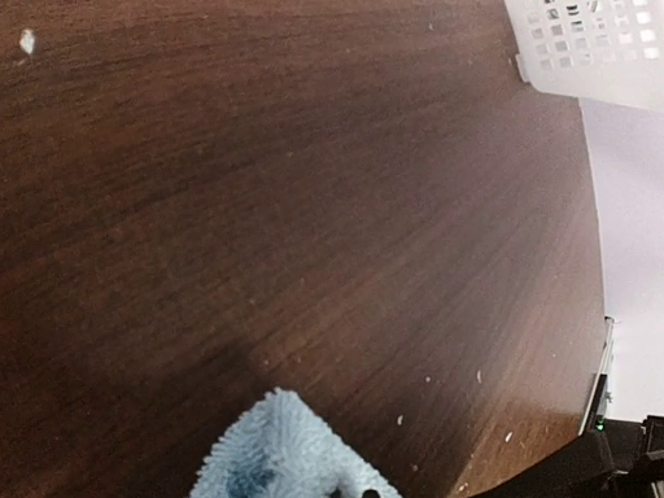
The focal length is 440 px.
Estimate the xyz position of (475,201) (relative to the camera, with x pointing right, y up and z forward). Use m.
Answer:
(0.066, 0.022, 0.193)

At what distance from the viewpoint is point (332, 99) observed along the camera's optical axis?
0.12m

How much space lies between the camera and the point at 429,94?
0.552ft

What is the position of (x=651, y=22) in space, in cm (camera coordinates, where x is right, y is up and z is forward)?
(16.8, 12.6, 17.0)

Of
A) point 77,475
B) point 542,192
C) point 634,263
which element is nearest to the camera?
point 77,475

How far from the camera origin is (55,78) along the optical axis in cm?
6.8

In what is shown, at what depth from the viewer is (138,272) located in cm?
8.1

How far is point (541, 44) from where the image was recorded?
0.24 metres

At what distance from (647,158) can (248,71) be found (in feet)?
1.77

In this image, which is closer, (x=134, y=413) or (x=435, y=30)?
(x=134, y=413)

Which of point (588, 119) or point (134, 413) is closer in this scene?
point (134, 413)

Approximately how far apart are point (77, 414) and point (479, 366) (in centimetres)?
17.4

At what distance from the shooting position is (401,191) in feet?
0.49

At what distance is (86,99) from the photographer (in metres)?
0.07

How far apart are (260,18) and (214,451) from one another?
0.357 feet

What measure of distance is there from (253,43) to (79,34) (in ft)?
0.15

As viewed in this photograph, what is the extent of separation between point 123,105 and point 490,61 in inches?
8.30

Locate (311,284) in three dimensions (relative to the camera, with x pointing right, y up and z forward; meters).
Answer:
(-0.005, -0.009, 0.116)

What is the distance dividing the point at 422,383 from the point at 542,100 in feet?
0.84

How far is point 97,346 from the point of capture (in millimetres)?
74

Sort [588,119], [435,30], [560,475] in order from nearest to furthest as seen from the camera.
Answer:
[560,475], [435,30], [588,119]

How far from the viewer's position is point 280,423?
8.9 centimetres

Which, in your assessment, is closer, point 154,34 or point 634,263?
point 154,34
